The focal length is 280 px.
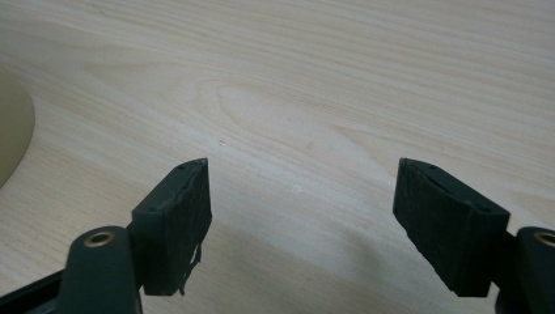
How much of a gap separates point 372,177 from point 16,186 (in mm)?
164

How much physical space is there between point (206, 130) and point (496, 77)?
0.571 feet

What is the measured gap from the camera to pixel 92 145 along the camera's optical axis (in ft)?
0.465

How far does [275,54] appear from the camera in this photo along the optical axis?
0.594 ft

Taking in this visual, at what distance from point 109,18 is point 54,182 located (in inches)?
5.33

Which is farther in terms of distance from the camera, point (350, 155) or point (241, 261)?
point (350, 155)

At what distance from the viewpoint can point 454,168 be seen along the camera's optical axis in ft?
0.443

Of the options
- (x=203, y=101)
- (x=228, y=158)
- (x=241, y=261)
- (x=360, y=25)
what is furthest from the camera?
(x=360, y=25)

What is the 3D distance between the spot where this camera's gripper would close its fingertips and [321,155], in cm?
3.1

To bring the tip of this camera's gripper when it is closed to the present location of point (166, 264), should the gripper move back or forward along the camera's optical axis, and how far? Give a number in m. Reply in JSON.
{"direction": "back", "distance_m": 0.048}

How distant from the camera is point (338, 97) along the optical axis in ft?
0.525

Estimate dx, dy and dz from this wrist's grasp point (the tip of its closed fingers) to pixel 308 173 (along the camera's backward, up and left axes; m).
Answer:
(-0.021, 0.001, -0.006)

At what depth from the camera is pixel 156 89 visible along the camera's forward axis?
164 millimetres

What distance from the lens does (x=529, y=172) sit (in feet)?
0.440

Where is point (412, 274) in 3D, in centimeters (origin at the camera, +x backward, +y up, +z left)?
(-10.9, -4.5, -5.3)

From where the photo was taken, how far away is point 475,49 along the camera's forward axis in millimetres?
185

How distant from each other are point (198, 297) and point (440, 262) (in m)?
0.082

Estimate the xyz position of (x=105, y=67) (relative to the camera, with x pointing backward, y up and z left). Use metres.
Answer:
(-0.175, 0.056, 0.106)

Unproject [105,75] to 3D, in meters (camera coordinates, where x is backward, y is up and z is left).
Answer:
(-0.171, 0.050, 0.104)

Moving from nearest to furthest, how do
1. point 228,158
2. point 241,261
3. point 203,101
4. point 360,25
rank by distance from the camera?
point 241,261
point 228,158
point 203,101
point 360,25

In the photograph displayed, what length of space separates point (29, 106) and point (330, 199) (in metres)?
0.171

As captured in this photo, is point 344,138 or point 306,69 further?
point 306,69

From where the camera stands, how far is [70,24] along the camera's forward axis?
20.0cm

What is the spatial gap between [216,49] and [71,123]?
0.094m

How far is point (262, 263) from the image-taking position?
111 millimetres

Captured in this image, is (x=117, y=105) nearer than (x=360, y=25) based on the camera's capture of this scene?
Yes

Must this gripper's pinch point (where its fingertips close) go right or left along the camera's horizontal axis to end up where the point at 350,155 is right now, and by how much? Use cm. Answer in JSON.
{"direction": "right", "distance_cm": 2.7}
